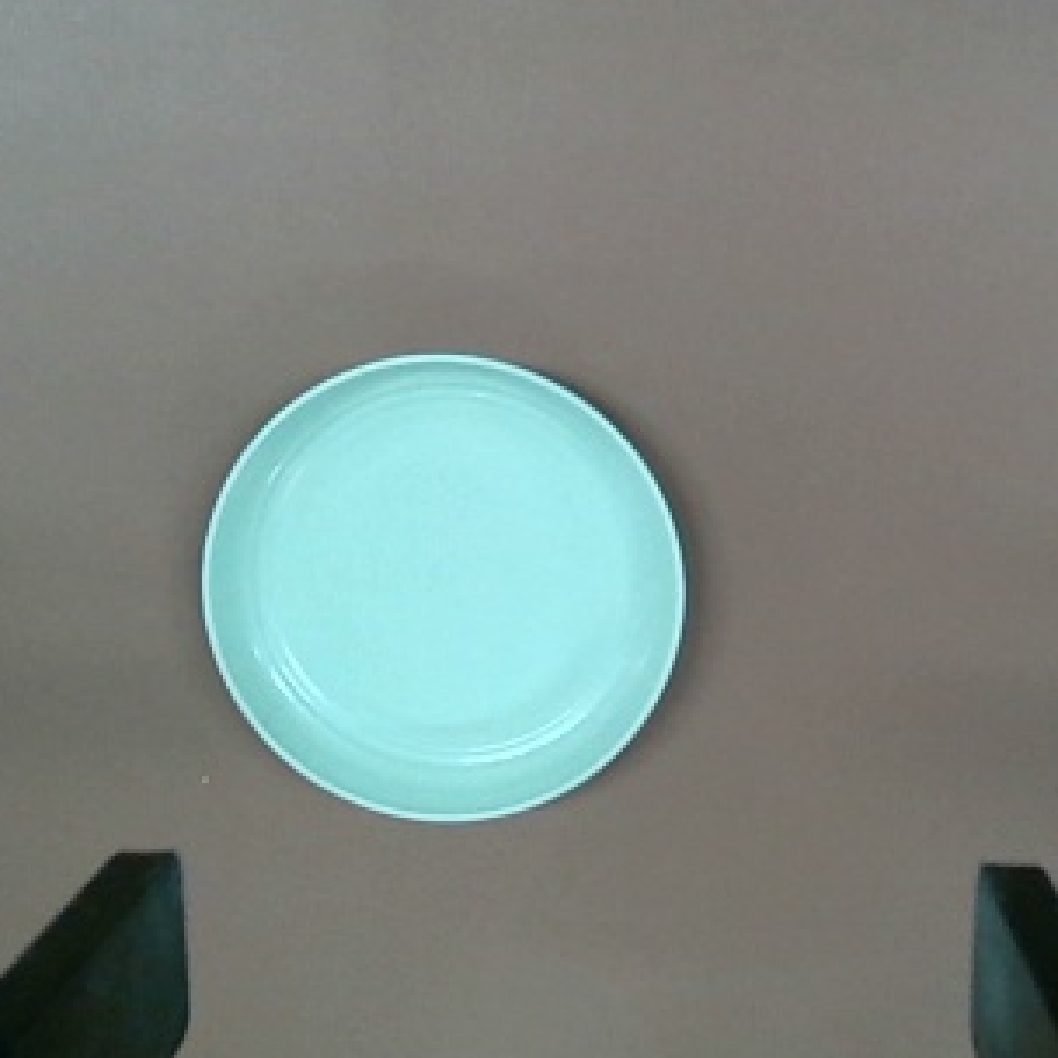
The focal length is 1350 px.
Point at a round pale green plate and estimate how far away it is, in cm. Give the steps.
Position in the image: (443, 586)
Edges: (203, 588), (683, 588)
Span in the image = 683 - 203 = 480 px
Actual span ≈ 20.0 cm
Depth = focal length × actual span / span in the image = 1350 × 20.0 / 480 = 56.2 cm
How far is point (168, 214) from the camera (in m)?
0.560
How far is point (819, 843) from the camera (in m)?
0.592
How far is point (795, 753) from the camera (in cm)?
58.7
